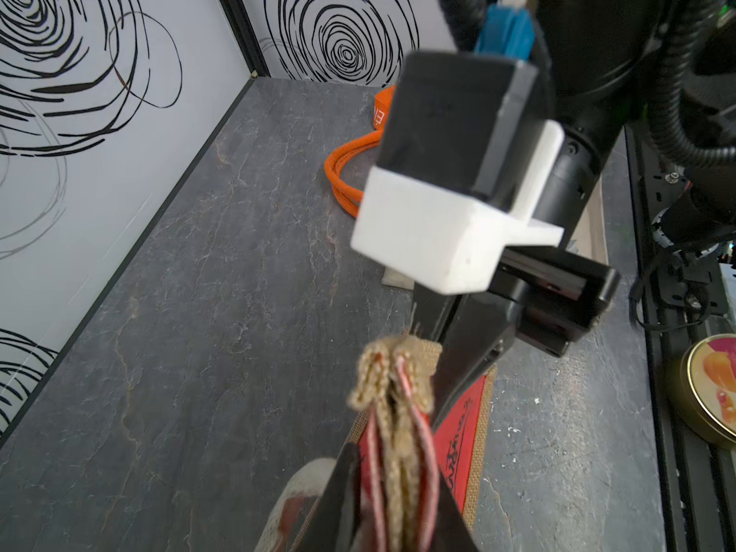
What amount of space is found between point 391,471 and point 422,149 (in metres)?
0.070

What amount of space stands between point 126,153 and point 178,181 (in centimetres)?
9.1

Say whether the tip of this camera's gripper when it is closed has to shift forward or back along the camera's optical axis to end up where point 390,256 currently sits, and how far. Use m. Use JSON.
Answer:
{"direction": "back", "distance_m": 0.018}

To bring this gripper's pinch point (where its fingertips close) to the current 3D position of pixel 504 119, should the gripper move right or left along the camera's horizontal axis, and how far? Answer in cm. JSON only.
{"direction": "right", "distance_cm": 2.2}

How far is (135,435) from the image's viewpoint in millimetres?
375

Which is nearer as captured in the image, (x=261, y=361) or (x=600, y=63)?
(x=600, y=63)

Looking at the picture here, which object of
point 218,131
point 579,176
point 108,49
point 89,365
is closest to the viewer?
point 579,176

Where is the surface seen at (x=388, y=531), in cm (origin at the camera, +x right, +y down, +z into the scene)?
(0.5, 5.0, 6.4)

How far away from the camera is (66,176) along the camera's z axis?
447 mm

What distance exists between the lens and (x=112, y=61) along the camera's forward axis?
472 millimetres

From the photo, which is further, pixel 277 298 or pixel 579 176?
pixel 277 298

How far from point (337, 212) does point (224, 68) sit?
41.6 cm

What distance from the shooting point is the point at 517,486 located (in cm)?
29.4

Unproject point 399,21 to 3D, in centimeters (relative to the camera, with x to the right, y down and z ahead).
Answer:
(5.9, -43.6, 56.6)

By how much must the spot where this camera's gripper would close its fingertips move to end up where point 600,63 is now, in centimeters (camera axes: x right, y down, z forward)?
(8.0, -12.5, 1.5)

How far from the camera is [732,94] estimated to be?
12.3 centimetres

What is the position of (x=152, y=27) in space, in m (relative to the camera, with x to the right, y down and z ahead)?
(-0.335, -0.364, 0.511)

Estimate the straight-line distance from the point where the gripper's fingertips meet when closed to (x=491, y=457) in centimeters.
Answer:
27.5

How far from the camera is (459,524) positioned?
6.0cm

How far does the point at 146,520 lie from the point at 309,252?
0.329 meters

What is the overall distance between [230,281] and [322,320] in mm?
152

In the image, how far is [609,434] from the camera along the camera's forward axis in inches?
11.83

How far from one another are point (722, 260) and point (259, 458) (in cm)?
59.6

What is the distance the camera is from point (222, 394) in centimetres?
38.1

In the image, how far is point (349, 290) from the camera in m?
0.419

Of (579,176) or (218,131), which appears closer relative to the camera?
(579,176)

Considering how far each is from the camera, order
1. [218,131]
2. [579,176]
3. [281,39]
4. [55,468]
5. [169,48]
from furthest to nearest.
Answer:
1. [281,39]
2. [218,131]
3. [169,48]
4. [55,468]
5. [579,176]
